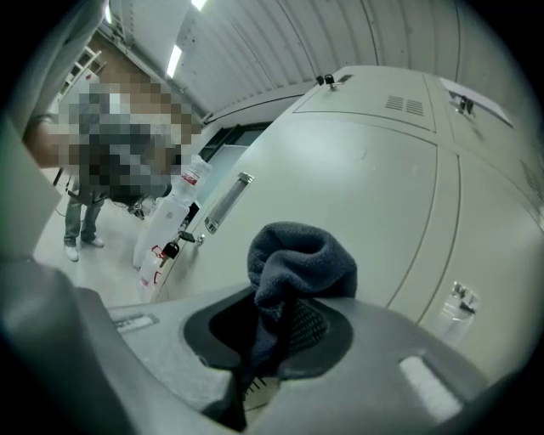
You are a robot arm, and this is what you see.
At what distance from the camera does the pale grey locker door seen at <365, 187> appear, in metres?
Somewhere near 0.11 metres.

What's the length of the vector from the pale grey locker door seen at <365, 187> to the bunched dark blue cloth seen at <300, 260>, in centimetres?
Looks like 10 centimetres.

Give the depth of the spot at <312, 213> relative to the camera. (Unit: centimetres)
Around 12 centimetres.

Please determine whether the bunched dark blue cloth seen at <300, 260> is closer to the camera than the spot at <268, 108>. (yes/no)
Yes

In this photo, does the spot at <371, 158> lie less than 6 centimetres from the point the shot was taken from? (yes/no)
No

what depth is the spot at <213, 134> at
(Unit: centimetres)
304 centimetres, roughly.

